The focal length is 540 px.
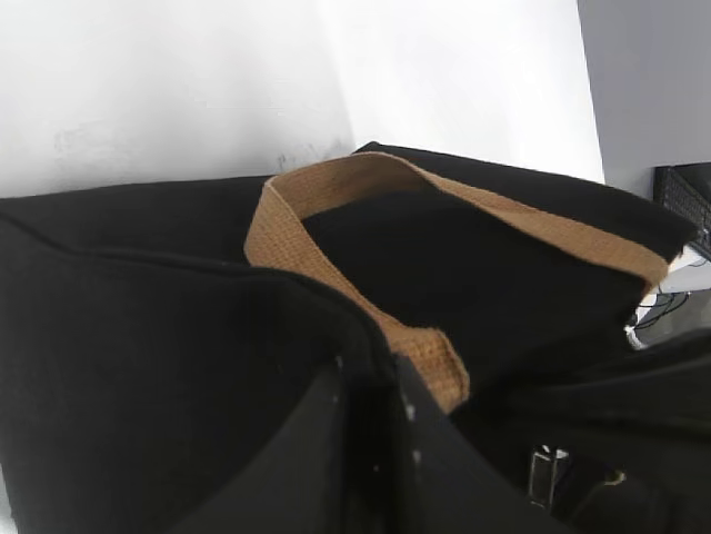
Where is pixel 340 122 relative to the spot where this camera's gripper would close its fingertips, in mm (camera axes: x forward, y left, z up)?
(274, 13, 122)

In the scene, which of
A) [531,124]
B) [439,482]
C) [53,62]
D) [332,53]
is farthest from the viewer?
[531,124]

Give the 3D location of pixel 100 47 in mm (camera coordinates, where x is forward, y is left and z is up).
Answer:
(272, 126, 99)

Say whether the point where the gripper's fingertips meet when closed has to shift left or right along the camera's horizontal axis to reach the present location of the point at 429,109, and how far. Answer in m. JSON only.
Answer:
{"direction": "right", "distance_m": 0.062}

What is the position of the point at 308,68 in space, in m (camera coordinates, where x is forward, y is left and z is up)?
(0.376, 0.032, 0.124)

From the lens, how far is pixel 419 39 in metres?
0.47

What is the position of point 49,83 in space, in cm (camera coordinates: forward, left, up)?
(25.2, 14.0, 7.5)

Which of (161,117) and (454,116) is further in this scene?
(454,116)

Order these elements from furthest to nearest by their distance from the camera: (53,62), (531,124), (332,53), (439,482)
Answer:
1. (531,124)
2. (332,53)
3. (53,62)
4. (439,482)

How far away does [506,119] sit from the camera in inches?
22.13

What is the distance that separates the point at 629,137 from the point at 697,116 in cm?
9.0

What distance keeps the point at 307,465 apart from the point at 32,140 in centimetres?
22.8

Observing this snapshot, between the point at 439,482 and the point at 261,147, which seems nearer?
the point at 439,482

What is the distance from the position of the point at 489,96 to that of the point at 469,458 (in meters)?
0.51

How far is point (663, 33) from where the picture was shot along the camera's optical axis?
762mm

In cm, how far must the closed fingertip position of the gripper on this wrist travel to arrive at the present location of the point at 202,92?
24.3

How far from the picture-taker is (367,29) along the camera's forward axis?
0.42 meters

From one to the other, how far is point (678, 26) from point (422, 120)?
20.13 inches

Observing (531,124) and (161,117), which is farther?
(531,124)

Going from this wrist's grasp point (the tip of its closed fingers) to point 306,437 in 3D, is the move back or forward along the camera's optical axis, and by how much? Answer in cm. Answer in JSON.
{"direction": "back", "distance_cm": 3.3}

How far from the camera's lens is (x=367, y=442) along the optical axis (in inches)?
3.99

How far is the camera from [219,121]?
1.047 ft

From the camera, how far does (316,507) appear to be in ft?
0.23

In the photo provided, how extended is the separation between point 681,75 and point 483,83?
40.5cm

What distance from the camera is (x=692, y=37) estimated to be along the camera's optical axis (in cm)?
73.9

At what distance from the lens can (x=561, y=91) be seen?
0.66m

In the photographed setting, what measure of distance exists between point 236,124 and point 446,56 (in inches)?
9.64
